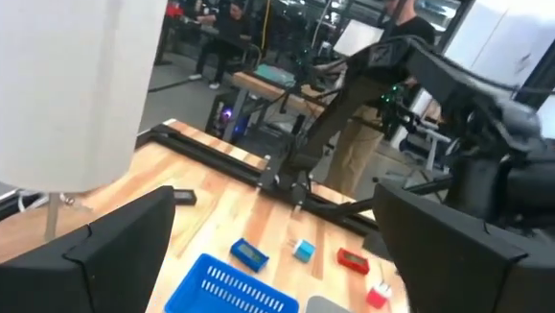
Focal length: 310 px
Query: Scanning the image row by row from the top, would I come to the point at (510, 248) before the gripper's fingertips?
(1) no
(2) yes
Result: (1) no
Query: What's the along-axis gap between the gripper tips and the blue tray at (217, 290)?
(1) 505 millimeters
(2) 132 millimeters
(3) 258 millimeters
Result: (3) 258 millimeters
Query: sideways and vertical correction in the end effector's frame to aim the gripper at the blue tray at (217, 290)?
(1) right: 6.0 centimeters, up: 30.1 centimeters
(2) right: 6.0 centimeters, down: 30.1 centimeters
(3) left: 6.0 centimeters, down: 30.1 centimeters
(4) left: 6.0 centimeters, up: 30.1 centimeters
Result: (3) left: 6.0 centimeters, down: 30.1 centimeters
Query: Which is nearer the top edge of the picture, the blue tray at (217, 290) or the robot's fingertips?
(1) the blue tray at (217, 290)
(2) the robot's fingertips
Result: (2) the robot's fingertips
